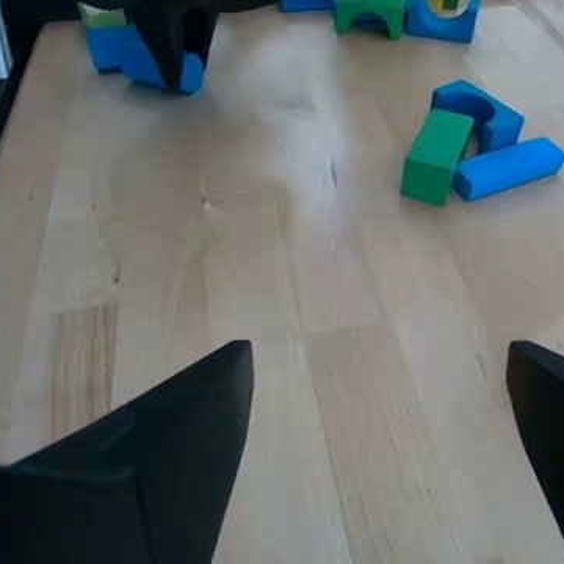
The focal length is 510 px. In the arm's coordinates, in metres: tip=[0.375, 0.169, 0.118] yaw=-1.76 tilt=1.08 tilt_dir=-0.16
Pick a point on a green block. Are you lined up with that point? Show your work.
Green block: at (442, 138)
Where the gripper would land, going straight down: (379, 529)
Offset right in the picture ≈ 0.051 m
Offset up in the picture ≈ 0.221 m
Picture right, in the arm's axes = (cos(yaw), sin(yaw)) = (cos(-1.76), sin(-1.76)) = (-0.188, -0.982)
Picture up, in the arm's axes = (-sin(yaw), cos(yaw)) = (0.982, -0.188)
Move = offset right · picture right + offset up · picture up = 0.051 · (-0.188, -0.982) + 0.221 · (0.982, -0.188) = (0.207, -0.092) m
New position = tip + move = (0.375, 0.169) + (0.207, -0.092) = (0.582, 0.077) m
Length of the move = √(0.207² + (-0.092)²) = 0.227 m
Lined up (within 0.02 m)? 0.227 ≥ 0.02, so no
